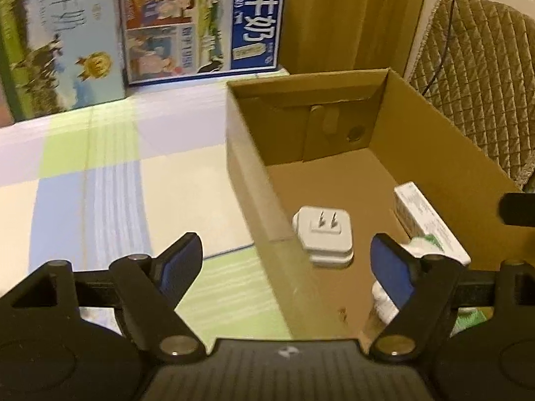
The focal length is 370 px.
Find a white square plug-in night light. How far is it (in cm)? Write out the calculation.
Location: (323, 235)
Edges: (321, 207), (324, 267)
Span in pixels = √((324 − 321)² + (267 − 207)²) = 60 px
Actual span ≈ 6.3 cm
Distance from the camera = focal length × actual span ÷ span in pixels = 370 × 6.3 ÷ 60 = 38.9 cm
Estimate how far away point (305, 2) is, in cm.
74.6
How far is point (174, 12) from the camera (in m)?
0.55
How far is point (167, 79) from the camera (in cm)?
61.6
